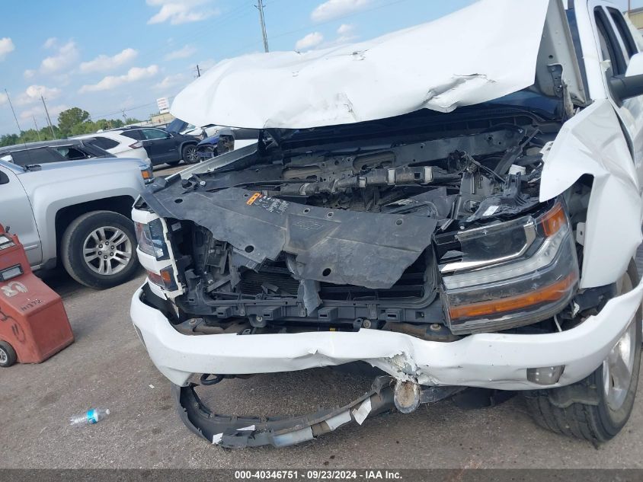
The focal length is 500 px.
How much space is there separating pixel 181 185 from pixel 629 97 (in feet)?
8.58

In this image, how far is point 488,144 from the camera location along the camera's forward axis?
9.48 feet

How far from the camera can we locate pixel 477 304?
1.84 m

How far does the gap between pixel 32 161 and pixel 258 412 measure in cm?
498

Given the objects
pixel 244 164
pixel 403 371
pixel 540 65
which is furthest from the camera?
pixel 244 164

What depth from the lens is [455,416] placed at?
2.61m

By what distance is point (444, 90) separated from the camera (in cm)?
245

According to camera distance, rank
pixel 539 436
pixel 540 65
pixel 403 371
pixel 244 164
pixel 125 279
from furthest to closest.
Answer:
pixel 125 279 > pixel 244 164 > pixel 540 65 > pixel 539 436 > pixel 403 371

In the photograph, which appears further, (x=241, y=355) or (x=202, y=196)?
(x=202, y=196)

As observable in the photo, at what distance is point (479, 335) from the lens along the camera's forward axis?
6.07 ft

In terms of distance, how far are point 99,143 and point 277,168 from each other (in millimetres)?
10321

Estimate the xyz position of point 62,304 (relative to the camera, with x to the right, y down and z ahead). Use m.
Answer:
(-2.16, 0.53, 4.14)

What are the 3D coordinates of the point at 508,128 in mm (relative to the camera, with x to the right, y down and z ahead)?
(1101, -664, 2931)

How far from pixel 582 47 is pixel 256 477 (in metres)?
2.98

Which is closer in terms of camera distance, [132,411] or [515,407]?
[515,407]

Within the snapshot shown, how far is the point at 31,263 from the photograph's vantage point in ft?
16.9

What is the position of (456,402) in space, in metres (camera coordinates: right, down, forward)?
(0.59, 0.71, 2.19)

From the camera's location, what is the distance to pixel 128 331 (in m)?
4.30

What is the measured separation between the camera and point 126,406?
3181 millimetres

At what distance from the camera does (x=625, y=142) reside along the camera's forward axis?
8.20 ft

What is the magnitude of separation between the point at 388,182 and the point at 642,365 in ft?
5.79

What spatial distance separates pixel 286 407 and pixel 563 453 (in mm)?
1444

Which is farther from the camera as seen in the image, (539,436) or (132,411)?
(132,411)
